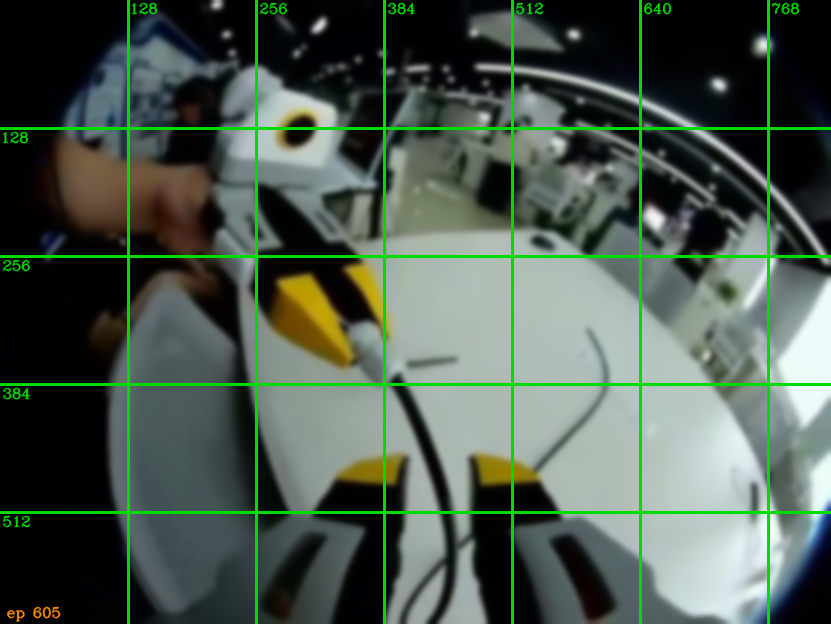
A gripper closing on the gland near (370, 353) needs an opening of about 16 mm.
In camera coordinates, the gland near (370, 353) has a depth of 118 mm.
